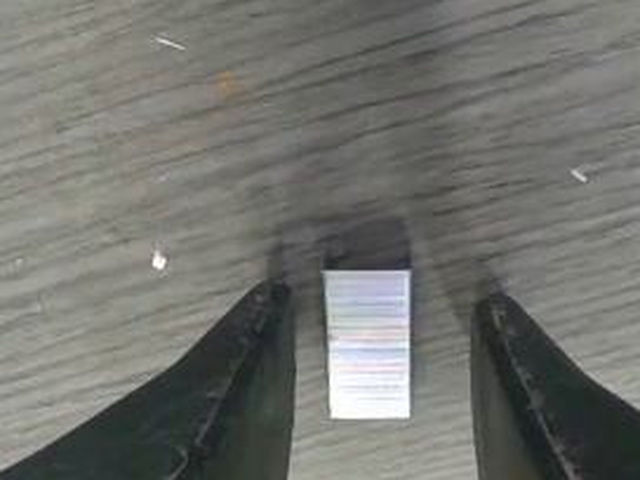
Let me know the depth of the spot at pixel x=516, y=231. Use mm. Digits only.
142

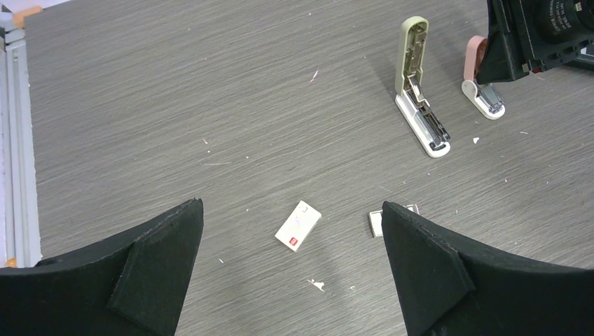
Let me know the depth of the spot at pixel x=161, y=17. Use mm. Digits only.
513

